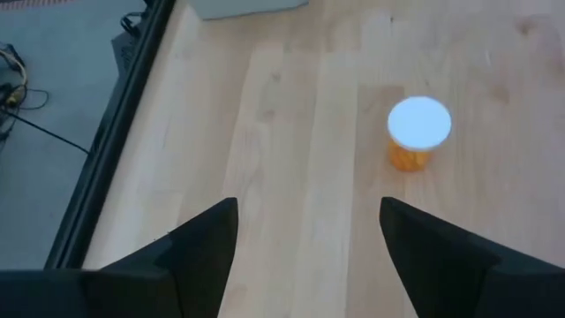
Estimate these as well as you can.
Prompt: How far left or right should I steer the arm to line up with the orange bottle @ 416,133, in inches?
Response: Something like 3.5 inches right.

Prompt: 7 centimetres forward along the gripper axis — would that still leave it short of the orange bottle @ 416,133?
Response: Yep.

